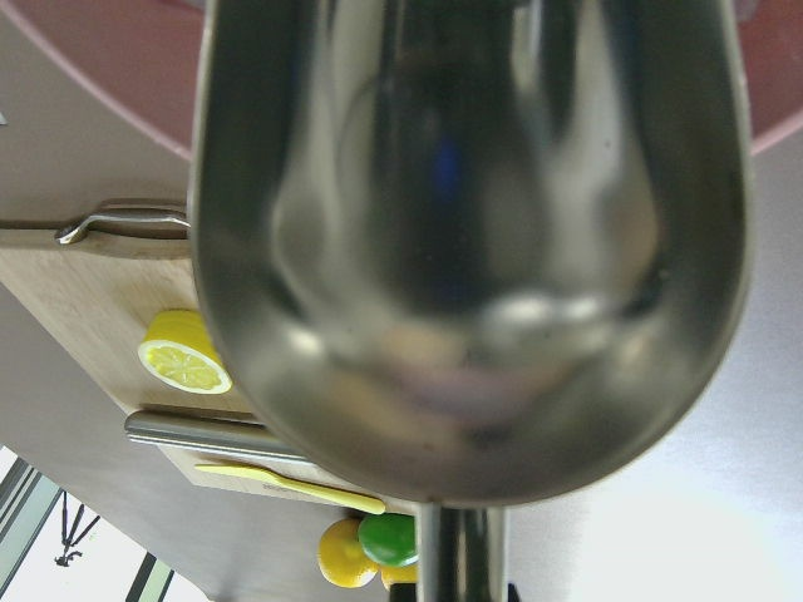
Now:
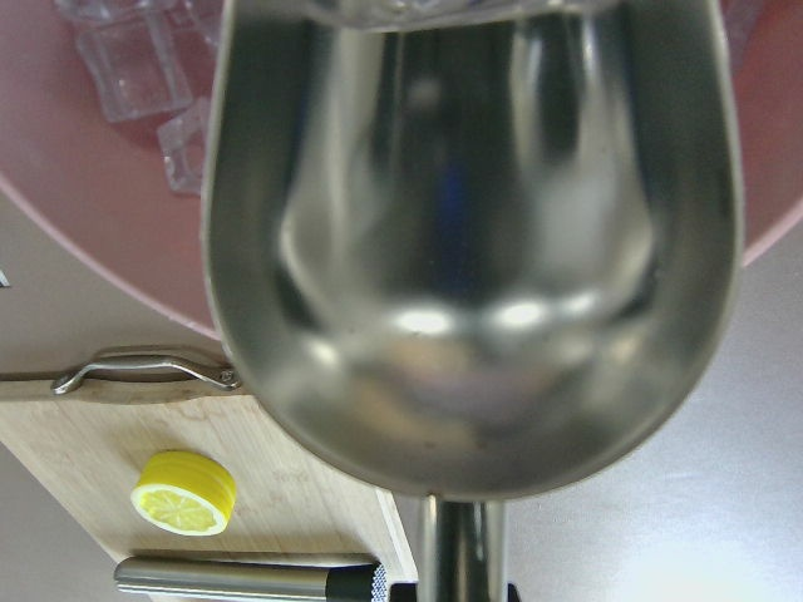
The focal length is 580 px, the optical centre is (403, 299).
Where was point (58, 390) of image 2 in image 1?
[62, 240]
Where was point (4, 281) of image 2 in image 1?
[2, 120]
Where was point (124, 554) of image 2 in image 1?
[134, 407]
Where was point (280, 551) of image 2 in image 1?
hidden
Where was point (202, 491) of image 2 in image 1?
[207, 350]
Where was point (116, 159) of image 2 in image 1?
out of view
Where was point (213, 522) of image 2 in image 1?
[218, 381]
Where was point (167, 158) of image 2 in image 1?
out of view
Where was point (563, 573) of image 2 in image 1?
hidden
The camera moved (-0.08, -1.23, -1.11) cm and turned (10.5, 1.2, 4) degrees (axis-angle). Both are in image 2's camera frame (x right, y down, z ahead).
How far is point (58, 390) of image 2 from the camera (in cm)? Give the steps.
Same point in image 1: (62, 240)
Lens distortion: small
Corrected for the turn = (62, 240) rotated by (-10.5, -1.2, -4) degrees = (45, 371)
Parallax in y = 371 - 390 = -19 px
Pixels from centre = 371 - 299 = 72 px
Depth = (focal length * move down - pixels from centre * move ahead) / parallax = (580 * (-1.23) - 72 * (-1.11)) / (-19) = (-713.4 - (-79.92)) / (-19) = -633.48 / (-19) = 33.3 cm
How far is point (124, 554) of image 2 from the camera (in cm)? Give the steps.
Same point in image 1: (134, 407)
Lens distortion: small
Corrected for the turn = (134, 407) rotated by (-10.5, -1.2, -4) degrees = (116, 545)
Parallax in y = 545 - 554 = -9 px, too small to triangulate
Depth by eye ~ 44.6 cm
